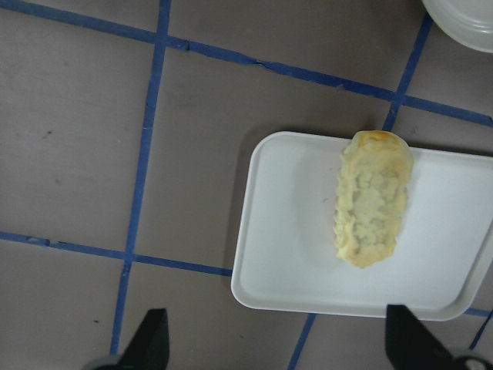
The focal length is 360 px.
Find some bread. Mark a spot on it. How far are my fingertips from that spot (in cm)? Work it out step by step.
Where the fingertips would meet: pixel (274, 314), depth ≈ 16.0 cm
Bread: pixel (377, 158), depth ≈ 32.4 cm
Forward = object depth - fingertip depth = 32.4 - 16.0 = 16.4 cm
Right of the fingertips ≈ 10.6 cm
Down from the fingertips ≈ -8.2 cm
Distance = √(forward² + right² + down²) = √(16.4² + 10.6² + (-8.2)²) = 21.2 cm
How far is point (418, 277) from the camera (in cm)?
43.7
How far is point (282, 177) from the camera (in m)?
0.378
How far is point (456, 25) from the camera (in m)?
0.319
